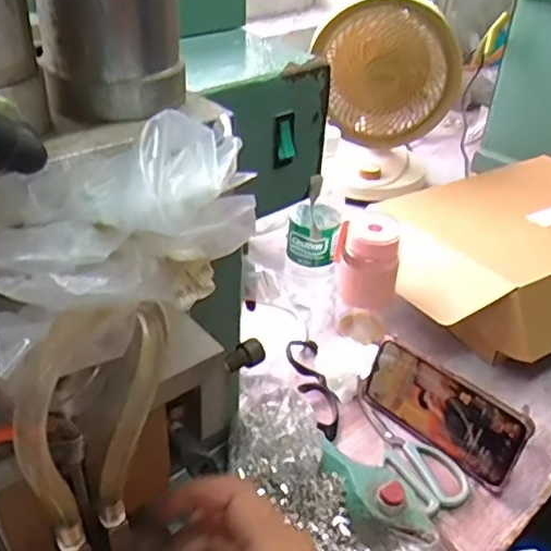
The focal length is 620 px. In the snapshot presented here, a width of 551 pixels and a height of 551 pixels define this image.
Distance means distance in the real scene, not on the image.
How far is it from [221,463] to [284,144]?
0.276 metres

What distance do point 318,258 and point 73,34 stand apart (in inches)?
23.89

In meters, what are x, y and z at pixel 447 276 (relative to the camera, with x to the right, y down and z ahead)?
(0.190, 0.001, 0.686)

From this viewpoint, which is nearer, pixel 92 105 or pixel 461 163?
pixel 92 105

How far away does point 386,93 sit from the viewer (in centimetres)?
99.0

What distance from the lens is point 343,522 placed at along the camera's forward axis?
48.1 cm

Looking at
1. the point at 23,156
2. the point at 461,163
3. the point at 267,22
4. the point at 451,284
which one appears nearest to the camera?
the point at 23,156

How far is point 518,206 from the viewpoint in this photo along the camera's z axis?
3.533ft

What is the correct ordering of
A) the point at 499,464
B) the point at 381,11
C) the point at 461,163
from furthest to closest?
the point at 461,163
the point at 381,11
the point at 499,464

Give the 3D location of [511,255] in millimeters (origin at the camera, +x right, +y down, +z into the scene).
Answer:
(439, -38, 1150)

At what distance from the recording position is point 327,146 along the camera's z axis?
0.706 m

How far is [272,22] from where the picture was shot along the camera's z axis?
128.8 centimetres

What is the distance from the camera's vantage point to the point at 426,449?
24.28 inches

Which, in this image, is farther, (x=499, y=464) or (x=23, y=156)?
(x=499, y=464)

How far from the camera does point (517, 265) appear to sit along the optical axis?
1168mm

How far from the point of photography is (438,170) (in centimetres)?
118.6

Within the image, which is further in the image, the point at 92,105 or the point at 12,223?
the point at 92,105

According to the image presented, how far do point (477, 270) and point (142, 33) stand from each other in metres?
0.572

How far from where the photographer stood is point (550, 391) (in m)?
0.698

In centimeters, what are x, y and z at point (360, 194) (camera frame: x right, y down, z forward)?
(14.0, -13.3, 101.7)

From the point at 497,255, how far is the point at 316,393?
26.03 inches

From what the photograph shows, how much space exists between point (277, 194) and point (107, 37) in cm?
19.3

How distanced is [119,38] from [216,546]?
0.228 m
